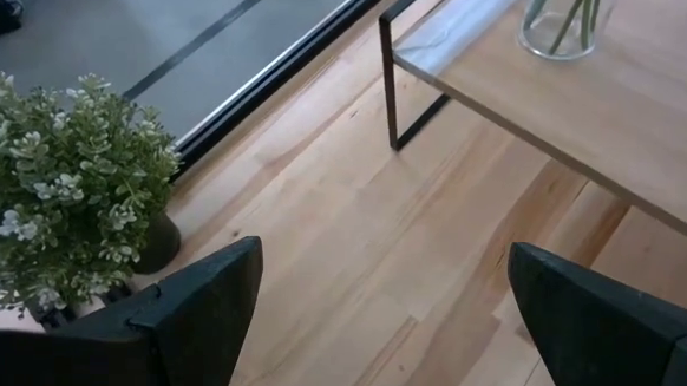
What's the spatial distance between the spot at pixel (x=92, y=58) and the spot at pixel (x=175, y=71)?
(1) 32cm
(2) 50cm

2

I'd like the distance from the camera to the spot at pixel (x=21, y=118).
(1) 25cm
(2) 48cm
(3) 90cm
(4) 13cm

1

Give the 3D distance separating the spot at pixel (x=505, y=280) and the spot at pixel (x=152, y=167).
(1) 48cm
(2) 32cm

2

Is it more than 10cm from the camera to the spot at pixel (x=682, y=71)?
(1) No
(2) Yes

2

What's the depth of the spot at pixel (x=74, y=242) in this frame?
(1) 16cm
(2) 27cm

2

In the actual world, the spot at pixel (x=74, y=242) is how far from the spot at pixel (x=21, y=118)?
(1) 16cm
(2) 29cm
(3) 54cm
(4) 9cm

4

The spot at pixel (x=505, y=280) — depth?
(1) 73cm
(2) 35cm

2

